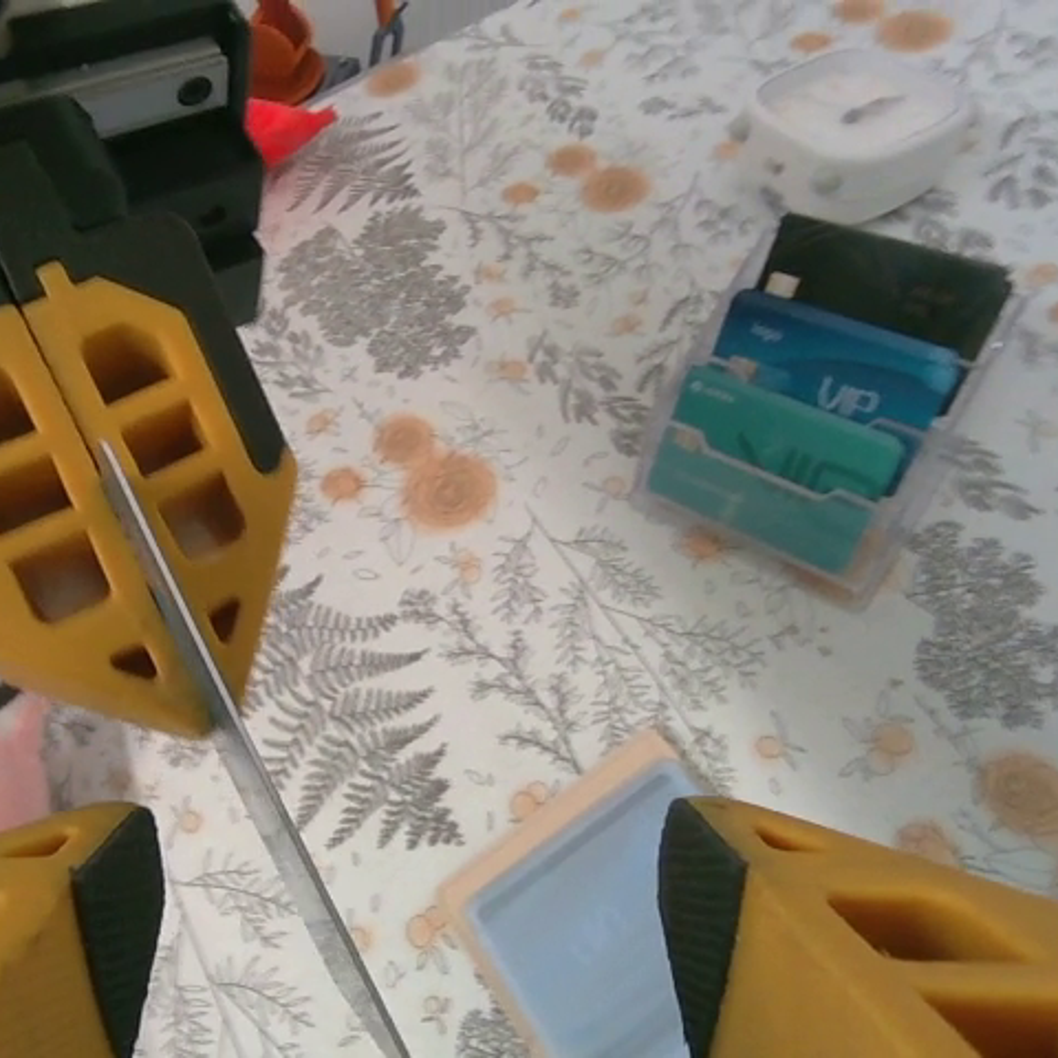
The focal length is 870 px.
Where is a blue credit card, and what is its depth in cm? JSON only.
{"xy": [860, 373], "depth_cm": 33.6}
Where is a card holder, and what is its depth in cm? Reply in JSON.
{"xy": [807, 505], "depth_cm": 33.8}
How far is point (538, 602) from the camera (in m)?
0.379
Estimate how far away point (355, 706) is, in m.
0.375
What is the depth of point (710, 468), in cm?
36.2
